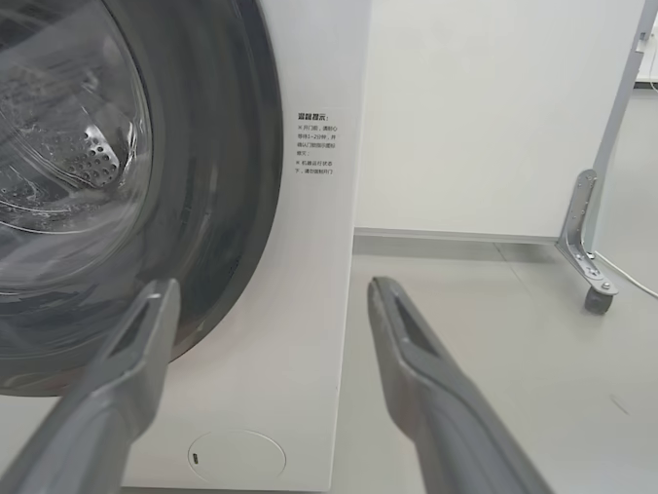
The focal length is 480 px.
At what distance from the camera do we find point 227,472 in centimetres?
53.0

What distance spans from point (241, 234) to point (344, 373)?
473 mm

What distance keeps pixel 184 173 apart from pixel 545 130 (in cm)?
86.4

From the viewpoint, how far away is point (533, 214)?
3.584 feet

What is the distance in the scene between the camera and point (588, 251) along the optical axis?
115.9cm

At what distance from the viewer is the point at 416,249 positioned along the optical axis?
1193mm

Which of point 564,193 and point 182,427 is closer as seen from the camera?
point 182,427

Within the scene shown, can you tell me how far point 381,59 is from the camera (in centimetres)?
92.0

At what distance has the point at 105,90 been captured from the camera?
0.373 meters

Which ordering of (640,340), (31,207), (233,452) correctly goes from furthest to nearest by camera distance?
(640,340) → (233,452) → (31,207)

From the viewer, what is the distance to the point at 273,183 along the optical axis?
0.365 meters

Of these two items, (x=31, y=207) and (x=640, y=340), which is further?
(x=640, y=340)

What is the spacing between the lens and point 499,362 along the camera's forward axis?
829 millimetres

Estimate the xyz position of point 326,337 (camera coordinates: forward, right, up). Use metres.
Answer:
(0.463, -0.003, -0.088)

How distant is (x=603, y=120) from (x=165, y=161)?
95.6 centimetres

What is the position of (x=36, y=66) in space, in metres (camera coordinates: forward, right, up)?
(0.374, -0.231, 0.143)

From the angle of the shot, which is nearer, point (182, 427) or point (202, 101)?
point (202, 101)

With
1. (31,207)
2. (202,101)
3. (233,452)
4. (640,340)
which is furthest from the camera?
(640,340)

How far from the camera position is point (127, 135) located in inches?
15.16

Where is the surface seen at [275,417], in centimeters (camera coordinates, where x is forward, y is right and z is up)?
(50.1, -5.7, -18.2)

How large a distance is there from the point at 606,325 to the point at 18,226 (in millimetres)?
973

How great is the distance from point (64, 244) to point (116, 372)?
15.04 inches

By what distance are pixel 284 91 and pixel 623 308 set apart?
91.5cm
